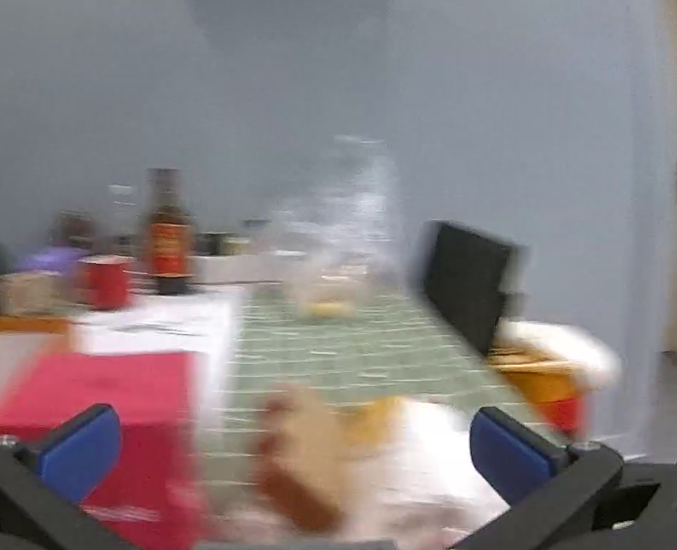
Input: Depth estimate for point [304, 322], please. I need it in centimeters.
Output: 82.6 cm.
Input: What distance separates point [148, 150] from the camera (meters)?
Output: 1.125 m.
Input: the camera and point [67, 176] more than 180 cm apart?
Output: No.
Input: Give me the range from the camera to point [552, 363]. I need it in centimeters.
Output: 98.4 cm.
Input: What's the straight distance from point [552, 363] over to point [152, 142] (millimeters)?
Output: 958 mm.
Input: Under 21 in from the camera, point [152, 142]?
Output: No.
